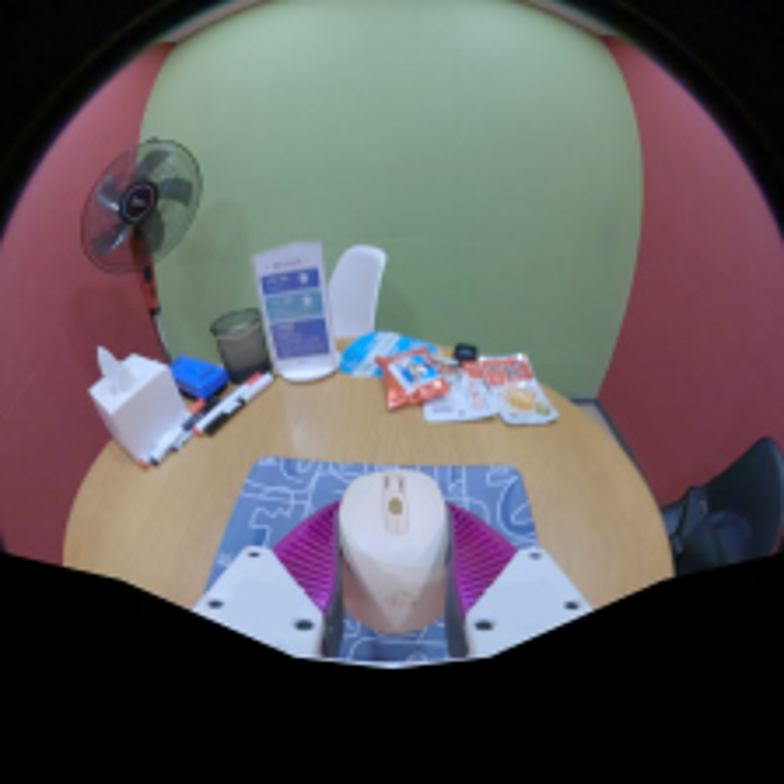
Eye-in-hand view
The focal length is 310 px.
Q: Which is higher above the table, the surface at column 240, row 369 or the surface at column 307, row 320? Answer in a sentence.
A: Of the surface at column 240, row 369 and the surface at column 307, row 320, the surface at column 307, row 320 is higher.
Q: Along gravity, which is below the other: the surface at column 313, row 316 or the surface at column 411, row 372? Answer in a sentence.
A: Of the surface at column 313, row 316 and the surface at column 411, row 372, the surface at column 411, row 372 is lower.
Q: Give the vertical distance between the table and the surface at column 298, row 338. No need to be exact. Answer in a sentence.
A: Measured up from the table, the surface at column 298, row 338 is at 64 mm.
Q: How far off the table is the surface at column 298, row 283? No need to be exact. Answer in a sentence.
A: Measured up from the table, the surface at column 298, row 283 is at 146 mm.
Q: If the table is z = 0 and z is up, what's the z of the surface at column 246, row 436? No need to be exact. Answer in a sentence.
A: Relative to the table, the height of the surface at column 246, row 436 is 0 mm.
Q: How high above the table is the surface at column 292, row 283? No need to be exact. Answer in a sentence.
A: The surface at column 292, row 283 is 147 mm above the table.
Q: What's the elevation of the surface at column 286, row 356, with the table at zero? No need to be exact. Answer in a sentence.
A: Measured up from the table, the surface at column 286, row 356 is at 35 mm.
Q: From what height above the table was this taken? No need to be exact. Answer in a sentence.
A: The lens's height over the table is 268 mm.
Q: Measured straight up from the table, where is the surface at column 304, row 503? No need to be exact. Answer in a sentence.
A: The surface at column 304, row 503 is 0 mm above the table.
